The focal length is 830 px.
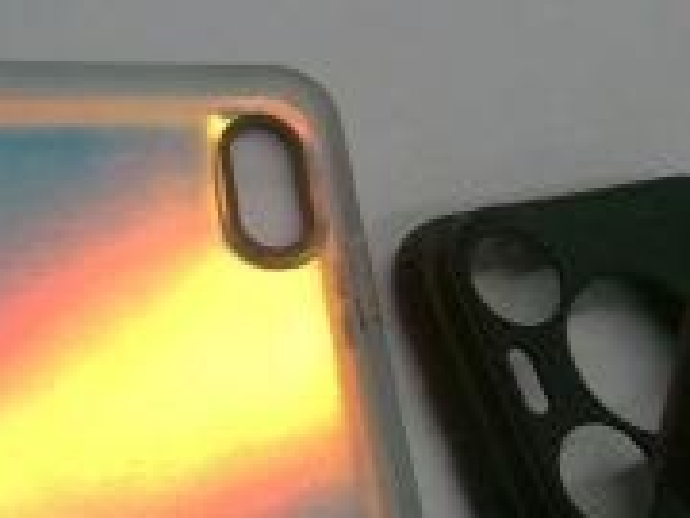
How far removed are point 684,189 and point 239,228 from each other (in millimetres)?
90

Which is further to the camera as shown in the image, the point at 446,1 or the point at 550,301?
the point at 446,1

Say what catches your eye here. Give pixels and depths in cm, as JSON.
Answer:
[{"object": "black case", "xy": [588, 408], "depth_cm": 14.9}, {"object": "iridescent phone case", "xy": [174, 435], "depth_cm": 13.1}]

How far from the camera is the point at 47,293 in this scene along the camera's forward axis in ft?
0.438

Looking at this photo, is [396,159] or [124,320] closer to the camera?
[124,320]

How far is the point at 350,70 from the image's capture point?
0.180 metres

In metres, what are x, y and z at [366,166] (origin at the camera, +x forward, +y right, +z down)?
(0.170, 0.003, -0.018)

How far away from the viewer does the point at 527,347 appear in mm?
150

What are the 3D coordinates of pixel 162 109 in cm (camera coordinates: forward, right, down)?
(15.8, -3.5, -2.9)

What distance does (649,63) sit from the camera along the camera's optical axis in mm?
211

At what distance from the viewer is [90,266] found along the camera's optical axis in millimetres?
139

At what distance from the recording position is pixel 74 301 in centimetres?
13.5

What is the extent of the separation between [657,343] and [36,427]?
0.380ft

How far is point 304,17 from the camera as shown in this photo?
18.3cm

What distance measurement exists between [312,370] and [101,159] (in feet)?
0.178

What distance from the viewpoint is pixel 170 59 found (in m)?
0.165

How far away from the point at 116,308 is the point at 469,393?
2.38 inches
